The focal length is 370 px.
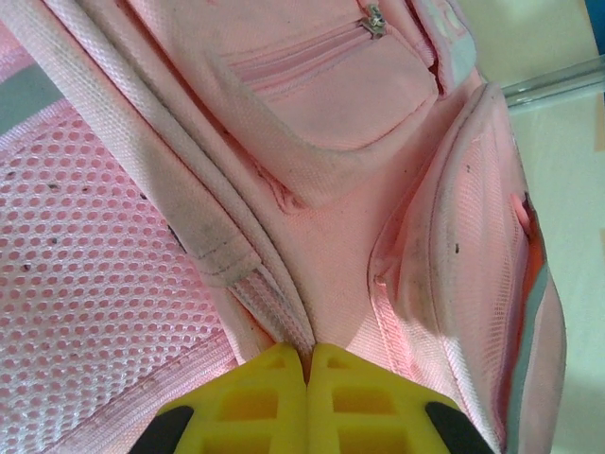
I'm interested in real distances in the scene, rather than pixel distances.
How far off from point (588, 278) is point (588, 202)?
0.112 metres

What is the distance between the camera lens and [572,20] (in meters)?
0.480

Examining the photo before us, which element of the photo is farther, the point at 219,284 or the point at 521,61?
the point at 521,61

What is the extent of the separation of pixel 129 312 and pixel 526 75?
27.30 inches

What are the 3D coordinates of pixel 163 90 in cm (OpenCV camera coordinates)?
(-3.0, -2.9, 8.0)

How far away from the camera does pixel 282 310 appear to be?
88 mm

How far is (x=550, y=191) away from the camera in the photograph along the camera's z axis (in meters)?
0.585

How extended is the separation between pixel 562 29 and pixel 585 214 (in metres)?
0.263

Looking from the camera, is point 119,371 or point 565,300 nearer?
point 119,371

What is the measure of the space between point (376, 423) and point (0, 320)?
0.084 metres

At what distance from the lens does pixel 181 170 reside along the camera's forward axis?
0.275 feet

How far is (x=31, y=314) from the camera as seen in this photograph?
3.37 inches

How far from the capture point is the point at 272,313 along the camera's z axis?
3.47 inches

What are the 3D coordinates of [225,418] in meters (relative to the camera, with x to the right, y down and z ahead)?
(-0.013, 0.033, 0.063)

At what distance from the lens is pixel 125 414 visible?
9.5 cm

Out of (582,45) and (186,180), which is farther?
(582,45)

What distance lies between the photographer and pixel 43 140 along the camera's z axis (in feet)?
0.279

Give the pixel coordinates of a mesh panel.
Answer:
[86, 285]
